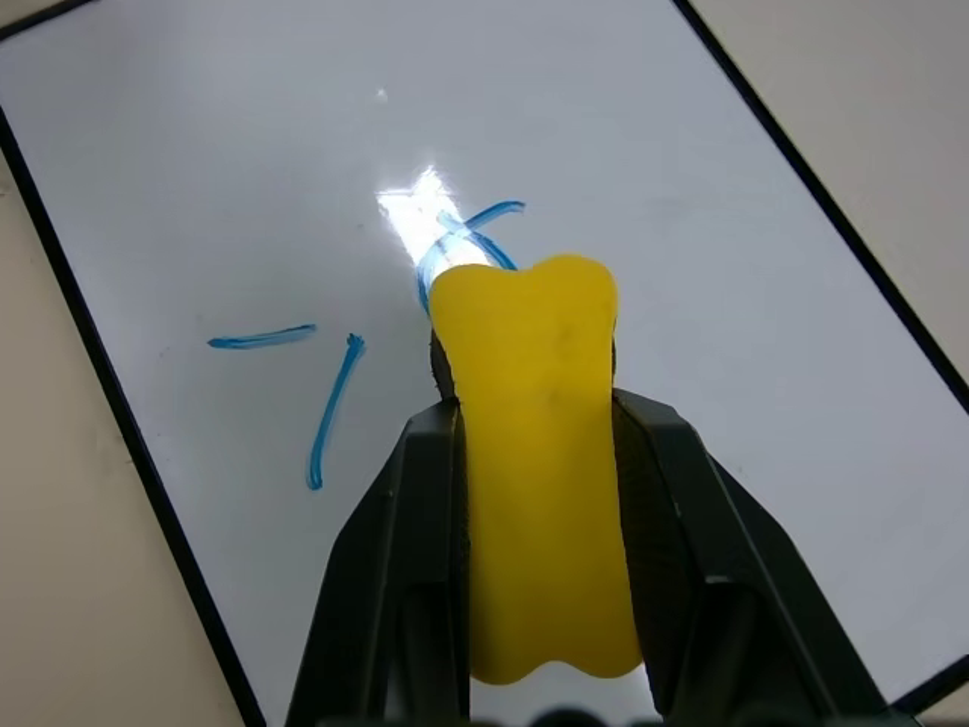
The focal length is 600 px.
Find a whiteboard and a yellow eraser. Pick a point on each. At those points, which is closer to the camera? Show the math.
Whiteboard: pixel (217, 147), depth ≈ 16.6 cm
Yellow eraser: pixel (526, 333), depth ≈ 9.3 cm
Comparison: 9.3 < 16.6
Closer to the camera: yellow eraser
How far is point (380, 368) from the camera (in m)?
0.158
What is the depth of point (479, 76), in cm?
17.3
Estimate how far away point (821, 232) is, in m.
0.168
